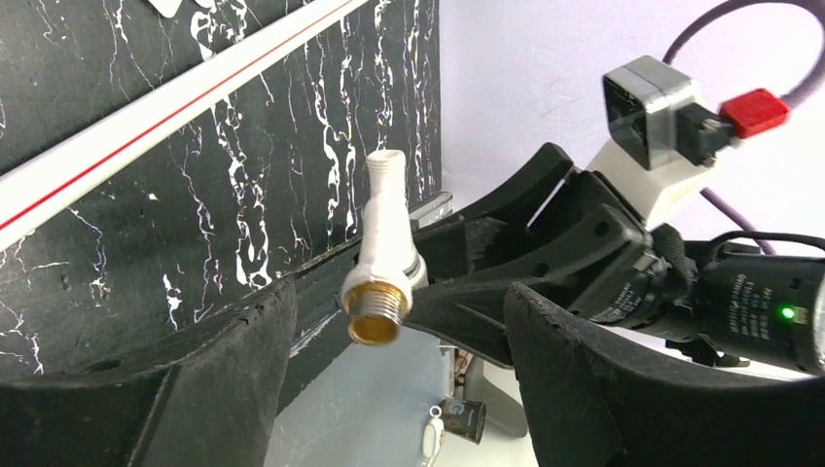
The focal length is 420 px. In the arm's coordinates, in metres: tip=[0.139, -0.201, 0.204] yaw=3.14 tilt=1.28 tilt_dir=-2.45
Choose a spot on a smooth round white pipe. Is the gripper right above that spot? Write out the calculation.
Smooth round white pipe: at (47, 184)
Going straight down, the gripper lands at: (377, 285)
Gap right in the picture: about -0.013 m
Gap up in the picture: about 0.033 m
Picture right, in the arm's axes = (cos(yaw), sin(yaw)) = (cos(3.14), sin(3.14)) = (-1.000, 0.002)
Picture up, in the arm's axes = (-sin(yaw), cos(yaw)) = (-0.002, -1.000)
Move = gap right * picture right + gap up * picture up = -0.013 * (-1.000, 0.002) + 0.033 * (-0.002, -1.000) = (0.013, -0.033) m
Goal = tip + move = (0.139, -0.201) + (0.013, -0.033) = (0.152, -0.234) m
Length of the move = sqrt(0.013^2 + (-0.033)^2) = 0.035 m
Lined up (within 0.02 m)? 0.035 >= 0.02, so no
